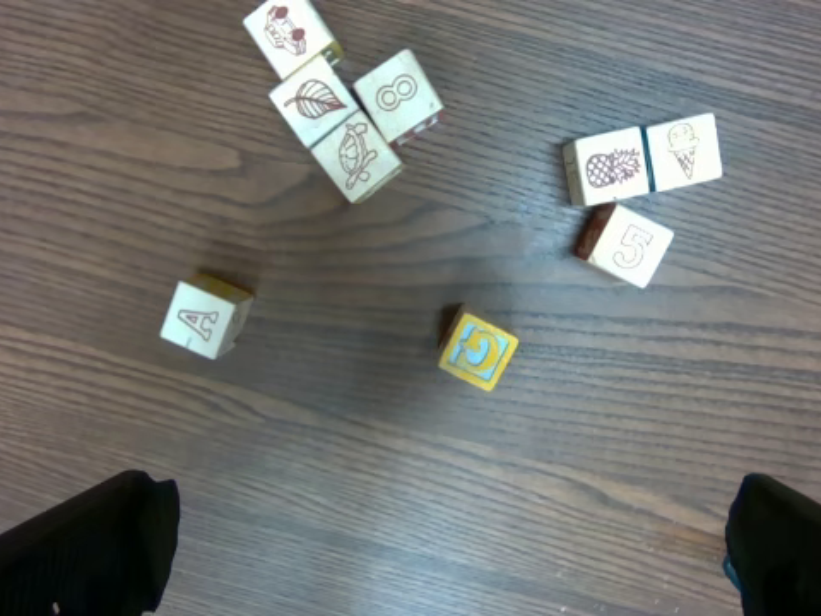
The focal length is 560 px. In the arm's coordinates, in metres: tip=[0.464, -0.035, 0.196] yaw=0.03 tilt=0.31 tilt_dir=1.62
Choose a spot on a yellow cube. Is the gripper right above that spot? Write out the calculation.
Yellow cube: at (481, 344)
Spot straight below the gripper: (433, 317)
Error right in the image ~ 0.023 m
Error up in the image ~ -0.008 m
Image right, in the arm's axes = (cos(yaw), sin(yaw)) = (cos(0.03), sin(0.03)) = (1.000, 0.030)
Image up, in the arm's axes = (-sin(yaw), cos(yaw)) = (-0.030, 1.000)
Move = error right * image right + error up * image up = 0.023 * (1.000, 0.030) + (-0.008) * (-0.030, 1.000) = (0.023, -0.007) m
Target = tip + move = (0.464, -0.035) + (0.023, -0.007) = (0.487, -0.042) m
Length of the move = sqrt(0.023**2 + (-0.007)**2) = 0.024 m
Lined up (within 0.02 m)? 0.024 >= 0.02, so no
